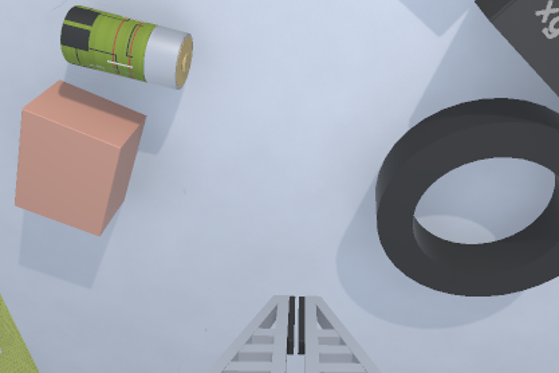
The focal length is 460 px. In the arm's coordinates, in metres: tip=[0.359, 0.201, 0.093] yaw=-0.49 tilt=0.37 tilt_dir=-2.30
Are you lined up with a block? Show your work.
Block: pixel (75, 156)
Going straight down, the gripper lands at: (323, 106)
Error right in the picture ≈ -0.116 m
Error up in the picture ≈ -0.019 m
Picture right, in the arm's axes = (cos(yaw), sin(yaw)) = (cos(-0.49), sin(-0.49)) = (0.882, -0.471)
Picture up, in the arm's axes = (-sin(yaw), cos(yaw)) = (0.471, 0.882)
Move = error right × picture right + error up × picture up = -0.116 × (0.882, -0.471) + (-0.019) × (0.471, 0.882) = (-0.111, 0.038) m
Goal = tip + move = (0.359, 0.201) + (-0.111, 0.038) = (0.248, 0.239) m
Distance to move = √((-0.111)² + 0.038²) = 0.117 m
Lined up (within 0.02 m)? 0.117 ≥ 0.02, so no
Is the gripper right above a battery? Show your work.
Battery: pixel (126, 47)
Going straight down, the gripper lands at: (323, 106)
Error right in the picture ≈ -0.084 m
Error up in the picture ≈ 0.034 m
Picture right, in the arm's axes = (cos(yaw), sin(yaw)) = (cos(-0.49), sin(-0.49)) = (0.882, -0.471)
Picture up, in the arm's axes = (-sin(yaw), cos(yaw)) = (0.471, 0.882)
Move = error right × picture right + error up × picture up = -0.084 × (0.882, -0.471) + 0.034 × (0.471, 0.882) = (-0.058, 0.070) m
Goal = tip + move = (0.359, 0.201) + (-0.058, 0.070) = (0.301, 0.271) m
Distance to move = √((-0.058)² + 0.070²) = 0.091 m
Lined up (within 0.02 m)? 0.091 ≥ 0.02, so no
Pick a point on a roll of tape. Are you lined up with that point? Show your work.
Roll of tape: pixel (516, 252)
Going straight down, the gripper lands at: (323, 106)
Error right in the picture ≈ 0.112 m
Error up in the picture ≈ -0.075 m
Picture right, in the arm's axes = (cos(yaw), sin(yaw)) = (cos(-0.49), sin(-0.49)) = (0.882, -0.471)
Picture up, in the arm's axes = (-sin(yaw), cos(yaw)) = (0.471, 0.882)
Move = error right × picture right + error up × picture up = 0.112 × (0.882, -0.471) + (-0.075) × (0.471, 0.882) = (0.063, -0.119) m
Goal = tip + move = (0.359, 0.201) + (0.063, -0.119) = (0.422, 0.082) m
Distance to move = √(0.063² + (-0.119)²) = 0.135 m
Lined up (within 0.02 m)? 0.135 ≥ 0.02, so no
